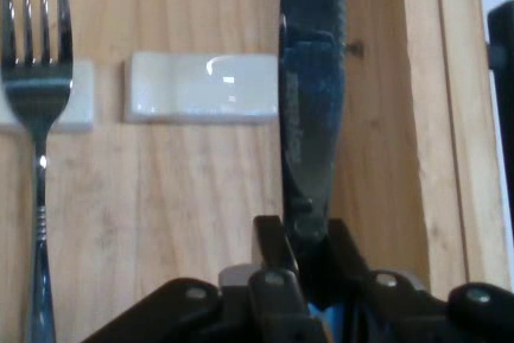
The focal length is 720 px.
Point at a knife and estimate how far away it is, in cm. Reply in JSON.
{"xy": [311, 58], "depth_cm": 17.1}
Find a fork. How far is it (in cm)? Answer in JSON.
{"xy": [36, 83], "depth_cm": 33.4}
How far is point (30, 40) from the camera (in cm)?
33.3
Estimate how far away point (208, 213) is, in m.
0.356
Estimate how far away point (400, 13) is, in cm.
29.5
